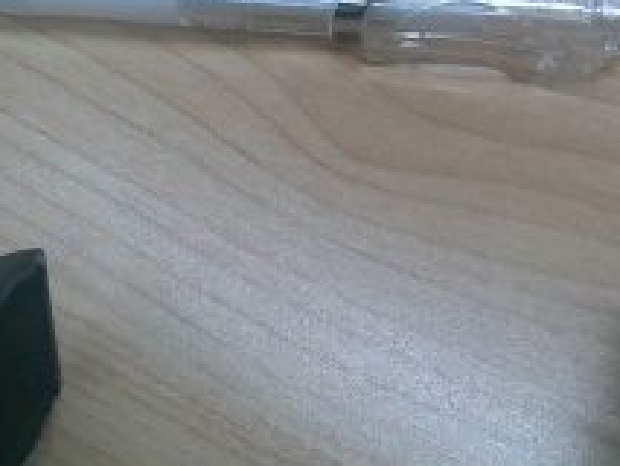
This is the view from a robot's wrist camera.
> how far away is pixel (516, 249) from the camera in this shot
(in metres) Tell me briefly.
The distance from the camera to pixel (516, 249) is 0.108 metres.
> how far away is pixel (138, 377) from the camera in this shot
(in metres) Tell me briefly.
The distance from the camera to pixel (138, 377) is 0.098 metres.
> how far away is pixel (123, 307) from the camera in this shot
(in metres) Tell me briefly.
The distance from the camera to pixel (123, 307) is 0.103 metres.
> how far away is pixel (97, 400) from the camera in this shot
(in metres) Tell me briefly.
The distance from the camera to pixel (97, 400) is 0.096 metres.
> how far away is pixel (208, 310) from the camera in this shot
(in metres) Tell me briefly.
The distance from the camera to pixel (208, 310) is 0.103 metres.
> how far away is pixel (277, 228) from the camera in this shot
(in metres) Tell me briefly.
The distance from the camera to pixel (277, 228) is 0.109 metres.
